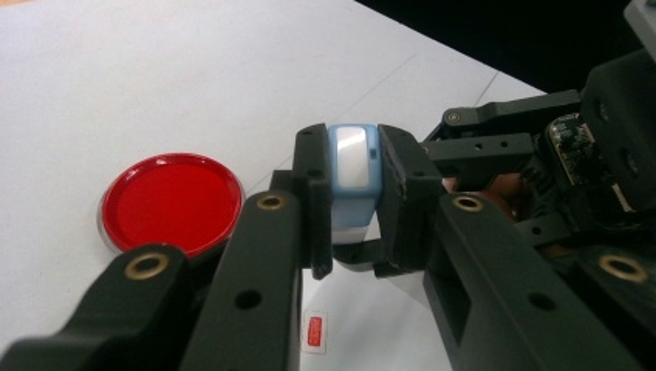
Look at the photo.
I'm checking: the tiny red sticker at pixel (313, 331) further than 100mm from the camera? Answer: Yes.
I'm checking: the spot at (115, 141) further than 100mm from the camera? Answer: Yes.
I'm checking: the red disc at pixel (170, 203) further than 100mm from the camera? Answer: Yes.
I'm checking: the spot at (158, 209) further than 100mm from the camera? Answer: Yes.
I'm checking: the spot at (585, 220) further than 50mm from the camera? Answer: Yes.
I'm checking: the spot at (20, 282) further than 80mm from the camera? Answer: Yes.
